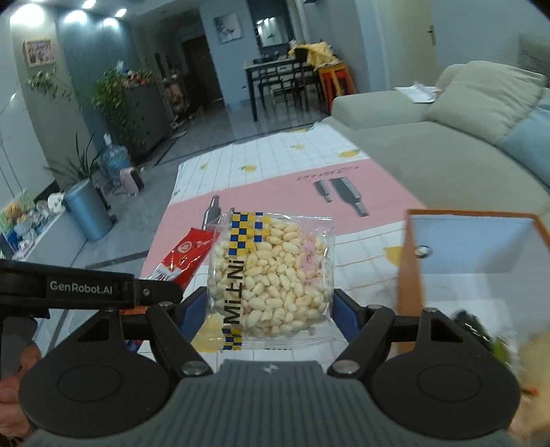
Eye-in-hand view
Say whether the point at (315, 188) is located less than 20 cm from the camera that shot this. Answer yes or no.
no
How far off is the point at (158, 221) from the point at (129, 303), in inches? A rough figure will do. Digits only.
60
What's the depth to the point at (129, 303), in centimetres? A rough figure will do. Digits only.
12
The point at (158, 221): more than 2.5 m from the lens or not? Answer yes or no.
no
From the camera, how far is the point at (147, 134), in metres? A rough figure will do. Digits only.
2.81
